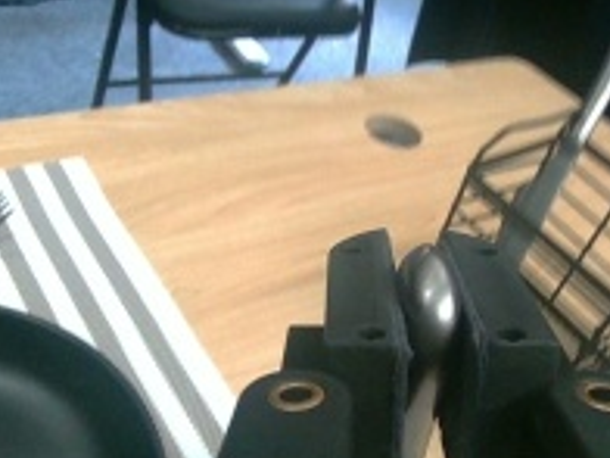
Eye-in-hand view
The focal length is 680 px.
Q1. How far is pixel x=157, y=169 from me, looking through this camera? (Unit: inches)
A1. 18.5 in.

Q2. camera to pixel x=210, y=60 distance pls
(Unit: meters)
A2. 1.824 m.

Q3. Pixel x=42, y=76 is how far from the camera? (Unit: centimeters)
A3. 163.7 cm.

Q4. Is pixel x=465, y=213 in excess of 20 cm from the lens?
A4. Yes.

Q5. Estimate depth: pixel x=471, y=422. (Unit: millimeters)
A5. 77 mm.

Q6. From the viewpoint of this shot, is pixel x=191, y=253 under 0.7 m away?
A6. Yes.

